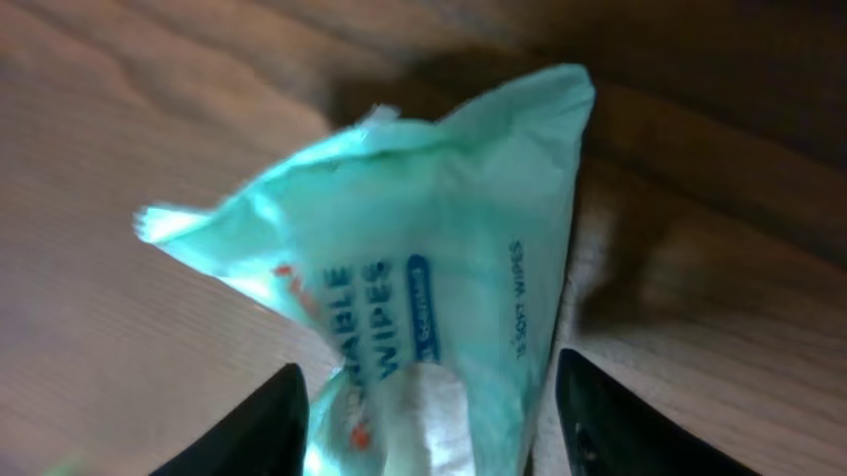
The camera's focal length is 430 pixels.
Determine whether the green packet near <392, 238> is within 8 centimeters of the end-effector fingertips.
yes
